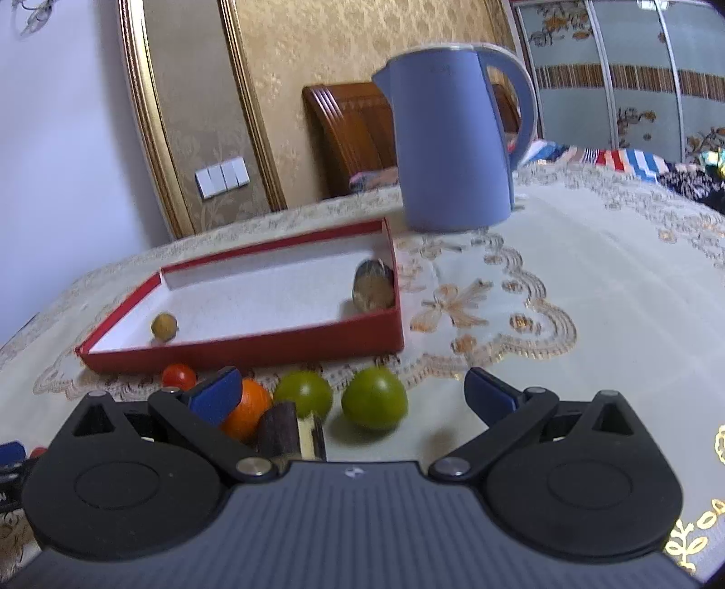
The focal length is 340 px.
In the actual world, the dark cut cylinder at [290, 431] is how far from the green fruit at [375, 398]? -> About 4.5 centimetres.
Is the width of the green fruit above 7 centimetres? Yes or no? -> No
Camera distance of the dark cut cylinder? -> Around 14.7 centimetres.
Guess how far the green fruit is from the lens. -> Roughly 16.3 centimetres from the viewpoint.
